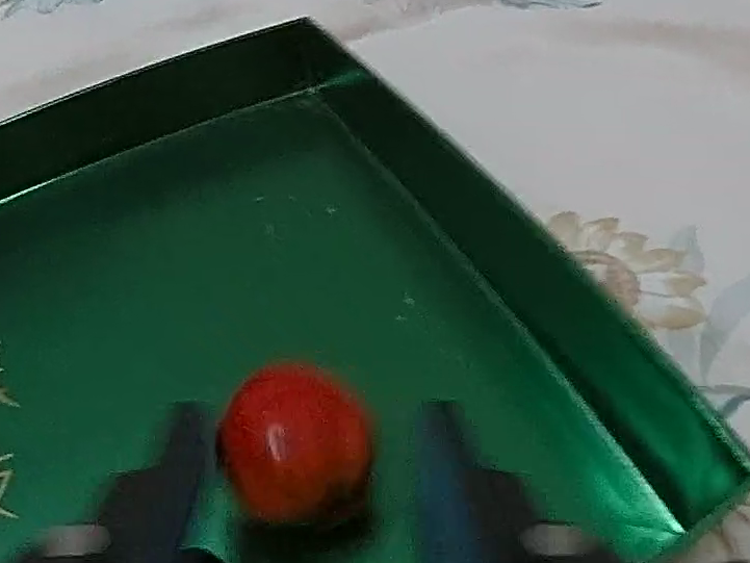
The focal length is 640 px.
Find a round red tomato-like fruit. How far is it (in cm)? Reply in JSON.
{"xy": [295, 457], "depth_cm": 11.3}
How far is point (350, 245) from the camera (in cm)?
19.2
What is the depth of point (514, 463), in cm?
13.7
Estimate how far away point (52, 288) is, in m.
0.192
